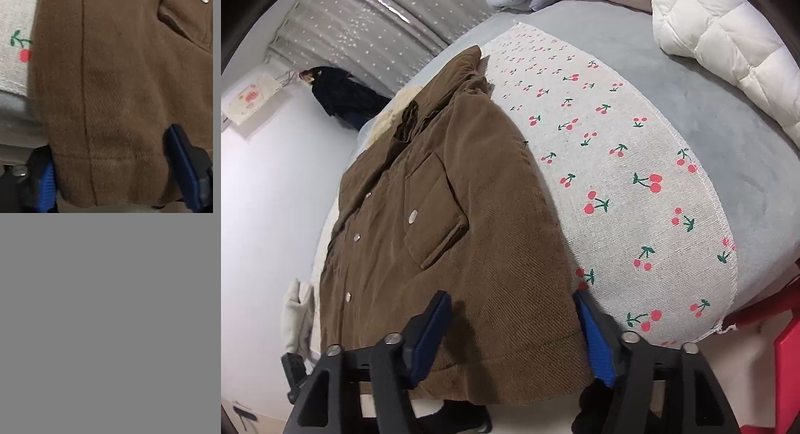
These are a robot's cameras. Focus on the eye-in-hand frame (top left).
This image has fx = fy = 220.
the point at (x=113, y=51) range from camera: 3.8 in
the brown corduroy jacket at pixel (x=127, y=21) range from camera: 4.2 in
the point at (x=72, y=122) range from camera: 3.5 in
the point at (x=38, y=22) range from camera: 3.5 in
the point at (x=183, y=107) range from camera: 5.0 in
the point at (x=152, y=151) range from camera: 3.8 in
